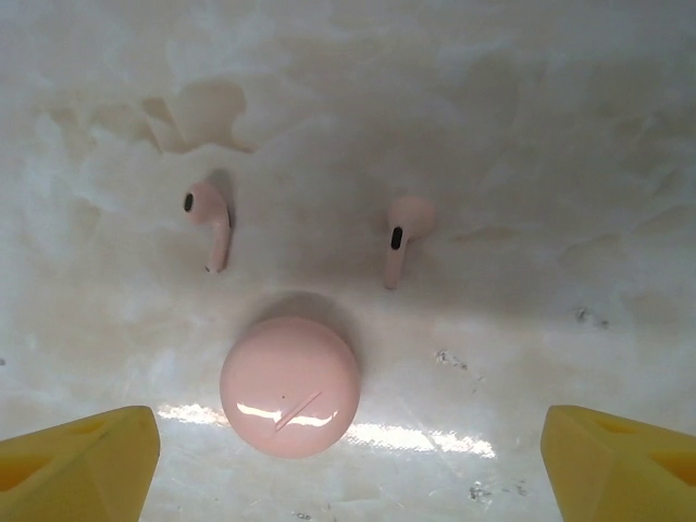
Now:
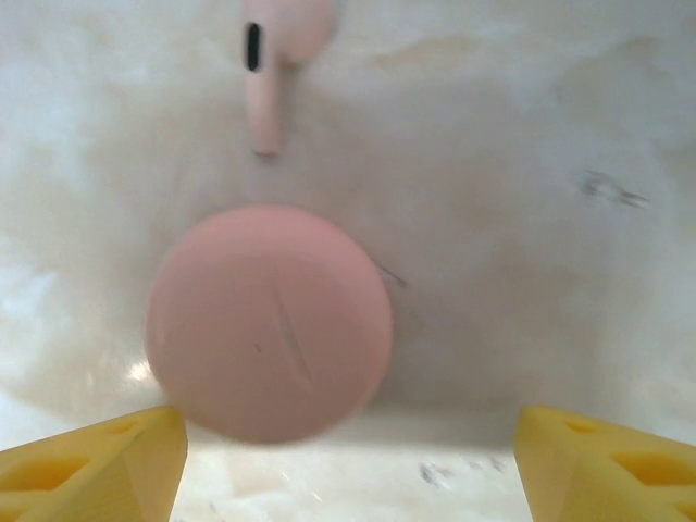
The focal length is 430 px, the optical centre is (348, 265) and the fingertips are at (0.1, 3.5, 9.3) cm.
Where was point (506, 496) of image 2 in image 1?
[526, 513]
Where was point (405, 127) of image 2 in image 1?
[471, 275]
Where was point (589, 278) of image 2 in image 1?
[581, 372]
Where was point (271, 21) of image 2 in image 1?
[406, 225]
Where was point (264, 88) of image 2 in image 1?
[398, 257]
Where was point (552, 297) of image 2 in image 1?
[558, 382]
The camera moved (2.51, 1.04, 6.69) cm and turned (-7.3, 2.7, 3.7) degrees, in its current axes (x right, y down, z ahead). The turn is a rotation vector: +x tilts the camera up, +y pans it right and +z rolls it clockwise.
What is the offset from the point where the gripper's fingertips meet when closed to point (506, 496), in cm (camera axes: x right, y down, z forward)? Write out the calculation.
In image 1: (526, 513)
Lens distortion: small
Without the rotation = (526, 513) rotated by (7.3, -2.7, -3.7) degrees = (506, 431)
Parallax in y = 431 - 496 = -65 px
Pixels from centre = 431 - 265 = 166 px
Depth = (focal length * move down - pixels from centre * move ahead) / parallax = (430 * 1.04 - 166 * 6.69) / (-65) = (447.2 - 1110.54) / (-65) = -663.34 / (-65) = 10.2 cm
Right of the camera = (x - centre x) * depth / focal length = (506 - 348) * 10.2 / 430 = 3.7 cm
Down from the camera = (y - centre y) * depth / focal length = (496 - 265) * 10.2 / 430 = 5.5 cm
From the fingertips = (right, down, depth) - fingertips = (3.7, 5.5, 10.2) - (0.1, 3.5, 9.3) = (3.6, 2.0, 0.9) cm
Between the fingers? no
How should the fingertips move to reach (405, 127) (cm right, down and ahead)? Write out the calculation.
In image 1: (471, 275)
Lens distortion: small
Without the rotation = (471, 275) rotated by (7.3, -2.7, -3.7) degrees = (449, 213)
Parallax in y = 213 - 127 = 86 px
Pixels from centre = 213 - 265 = -52 px
Depth = (focal length * move down - pixels from centre * move ahead) / parallax = (430 * 1.04 - (-52) * 6.69) / 86 = (447.2 - (-347.88)) / 86 = 795.08 / 86 = 9.2 cm
Right of the camera = (x - centre x) * depth / focal length = (405 - 348) * 9.2 / 430 = 1.2 cm
Down from the camera = (y - centre y) * depth / focal length = (127 - 265) * 9.2 / 430 = -3.0 cm
From the fingertips = (right, down, depth) - fingertips = (1.2, -3.0, 9.2) - (0.1, 3.5, 9.3) = (1.1, -6.5, -0.1) cm
Between the fingers? no
